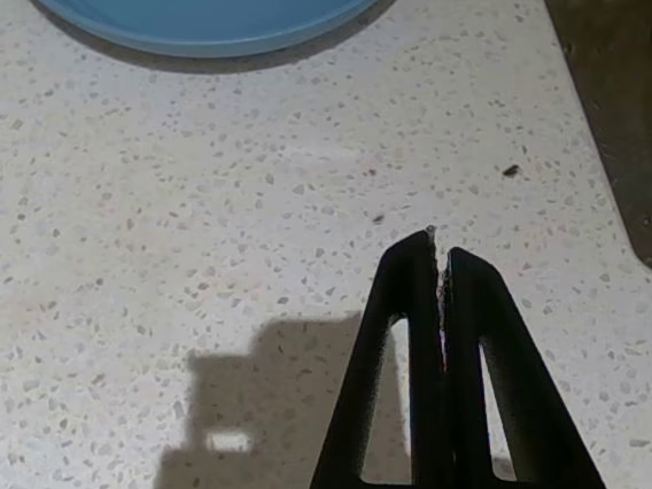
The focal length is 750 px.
From the camera, how far is the surface at (x=131, y=336)? (in inches) 10.3 in.
Let me know the depth of the surface at (x=392, y=153). (in inches) 11.7 in.
How far from the camera would you say the surface at (x=307, y=328) is? (in inches) 10.4 in.
Checking: how far is the surface at (x=134, y=324) from my camera right now? (in inches) 10.4 in.
What's the distance from my viewpoint to the surface at (x=509, y=245)? (in inches) 11.0 in.
Report the point-to-point distance between the surface at (x=152, y=36) and the surface at (x=307, y=328). (in inches) 5.1 in.
